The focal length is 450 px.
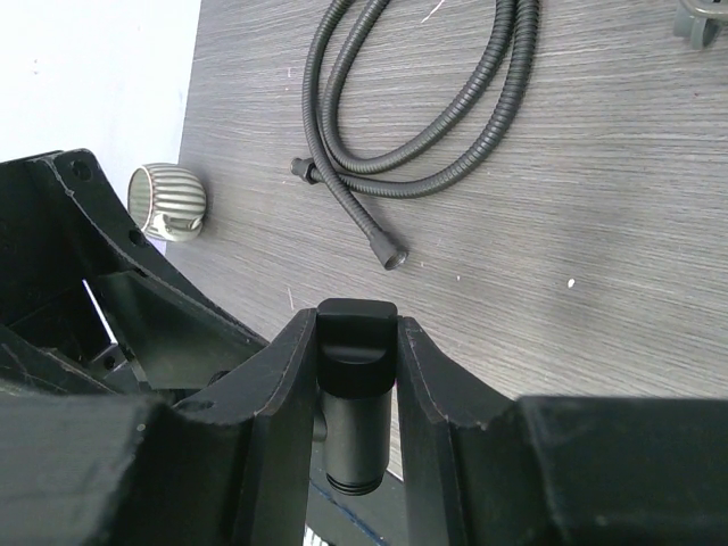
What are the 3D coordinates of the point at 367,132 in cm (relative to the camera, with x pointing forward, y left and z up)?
(39.4, -0.2, 12.4)

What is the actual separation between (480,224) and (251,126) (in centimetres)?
32.6

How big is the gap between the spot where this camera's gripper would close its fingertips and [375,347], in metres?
0.020

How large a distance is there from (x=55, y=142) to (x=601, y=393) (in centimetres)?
68.9

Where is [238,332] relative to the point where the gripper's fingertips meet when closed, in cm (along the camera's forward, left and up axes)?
(1.6, 4.5, -0.4)

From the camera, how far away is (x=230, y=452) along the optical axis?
0.050 m

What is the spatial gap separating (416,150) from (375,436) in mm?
256

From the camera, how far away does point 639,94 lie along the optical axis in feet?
0.821

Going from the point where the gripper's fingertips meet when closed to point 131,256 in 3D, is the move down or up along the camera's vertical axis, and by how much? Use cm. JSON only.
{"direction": "up", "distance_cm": 2.4}

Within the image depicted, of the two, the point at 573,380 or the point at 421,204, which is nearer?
the point at 573,380

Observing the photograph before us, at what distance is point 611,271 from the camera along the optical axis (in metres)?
0.258

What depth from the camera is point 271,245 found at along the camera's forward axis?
0.487 metres

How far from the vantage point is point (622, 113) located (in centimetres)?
25.6

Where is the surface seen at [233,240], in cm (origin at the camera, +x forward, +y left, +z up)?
(54.1, 16.0, 3.9)

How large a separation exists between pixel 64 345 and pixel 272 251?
0.325m

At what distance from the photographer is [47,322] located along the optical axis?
15.8 centimetres

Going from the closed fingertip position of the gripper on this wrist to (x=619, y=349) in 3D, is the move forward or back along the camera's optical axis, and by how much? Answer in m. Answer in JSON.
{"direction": "forward", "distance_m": 0.105}

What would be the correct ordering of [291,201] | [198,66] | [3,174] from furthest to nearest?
[198,66] → [291,201] → [3,174]

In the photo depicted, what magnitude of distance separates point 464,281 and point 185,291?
0.688 feet

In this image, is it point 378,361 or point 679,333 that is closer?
point 378,361

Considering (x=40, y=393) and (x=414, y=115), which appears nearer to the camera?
(x=40, y=393)

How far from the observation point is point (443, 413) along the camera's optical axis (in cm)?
6.8

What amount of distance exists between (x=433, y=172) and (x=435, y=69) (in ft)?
0.267

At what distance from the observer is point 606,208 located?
261 millimetres

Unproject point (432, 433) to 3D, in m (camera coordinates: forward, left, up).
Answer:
(0.060, -0.009, -0.022)

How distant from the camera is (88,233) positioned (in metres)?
0.163

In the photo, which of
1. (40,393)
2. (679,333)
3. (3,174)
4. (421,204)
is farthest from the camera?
(421,204)
